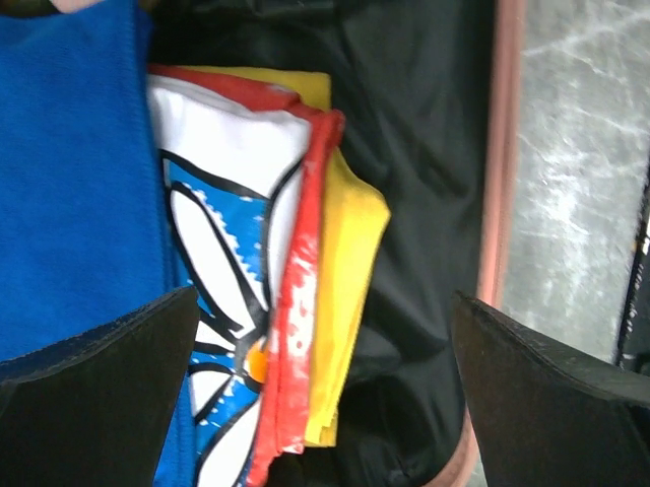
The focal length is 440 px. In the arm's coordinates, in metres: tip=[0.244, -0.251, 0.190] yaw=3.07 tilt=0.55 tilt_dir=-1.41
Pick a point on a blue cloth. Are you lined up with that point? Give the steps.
Blue cloth: pixel (31, 117)
Going straight down, the gripper lands at: (358, 208)
Gap right in the image: about -0.159 m
Gap up in the image: about 0.052 m
Image right, in the arm's axes = (cos(yaw), sin(yaw)) = (cos(3.07), sin(3.07)) = (-0.997, 0.072)
Image up, in the arm's axes = (-sin(yaw), cos(yaw)) = (-0.072, -0.997)
Move = gap right * image right + gap up * image up = -0.159 * (-0.997, 0.072) + 0.052 * (-0.072, -0.997) = (0.155, -0.063) m
New position = tip + move = (0.244, -0.251) + (0.155, -0.063) = (0.399, -0.314) m
Length of the move = sqrt(0.155^2 + (-0.063)^2) = 0.167 m
Lined up (within 0.02 m)? 0.167 >= 0.02, so no
